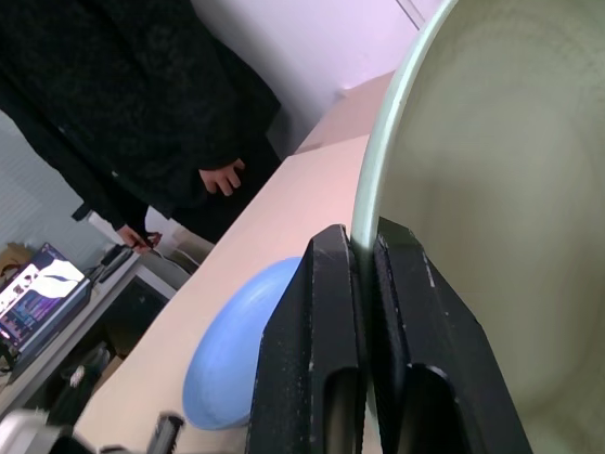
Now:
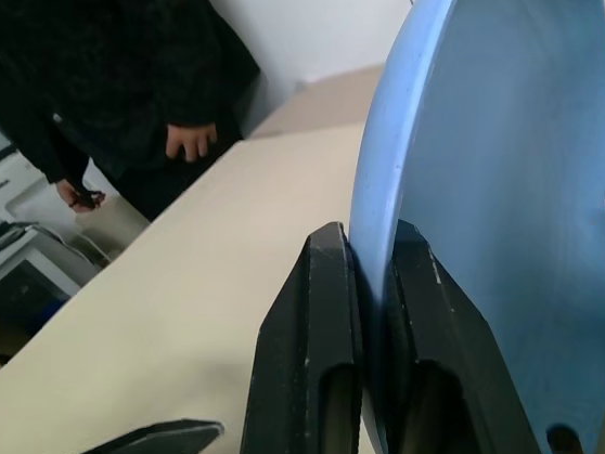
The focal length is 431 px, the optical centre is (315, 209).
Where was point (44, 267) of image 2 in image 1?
[151, 280]
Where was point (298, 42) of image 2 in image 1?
[329, 57]
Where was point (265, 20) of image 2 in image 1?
[297, 42]
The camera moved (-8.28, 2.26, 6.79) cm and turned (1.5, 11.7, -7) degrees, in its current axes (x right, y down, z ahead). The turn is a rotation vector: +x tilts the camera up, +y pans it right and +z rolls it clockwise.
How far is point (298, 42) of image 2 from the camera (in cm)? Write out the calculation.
Match in image 1: (329, 57)
Lens distortion: small
Corrected for the turn = (329, 57) rotated by (-1.5, -11.7, 7) degrees = (259, 66)
Parallax in x = 259 - 298 = -39 px
Pixels from centre = 259 - 315 = -56 px
Depth = (focal length × move right - pixels from centre × move ahead) / parallax = (431 × (-8.28) - (-56) × 6.79) / (-39) = (-3568.68 - (-380.24)) / (-39) = -3188.44 / (-39) = 81.8 cm
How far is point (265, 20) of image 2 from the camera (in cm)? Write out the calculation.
Match in image 1: (297, 42)
Lens distortion: small
Corrected for the turn = (297, 42) rotated by (-1.5, -11.7, 7) degrees = (228, 44)
Parallax in x = 228 - 265 = -37 px
Pixels from centre = 228 - 315 = -87 px
Depth = (focal length × move right - pixels from centre × move ahead) / parallax = (431 × (-8.28) - (-87) × 6.79) / (-37) = (-3568.68 - (-590.73)) / (-37) = -2977.95 / (-37) = 80.5 cm
